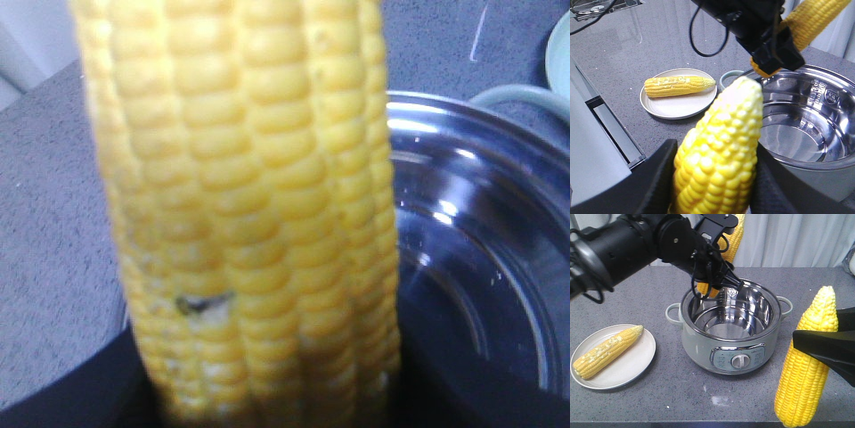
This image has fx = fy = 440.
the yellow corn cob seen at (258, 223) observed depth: 6.6 cm
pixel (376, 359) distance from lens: 7.9 cm
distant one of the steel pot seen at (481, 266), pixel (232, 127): the steel pot seen at (481, 266)
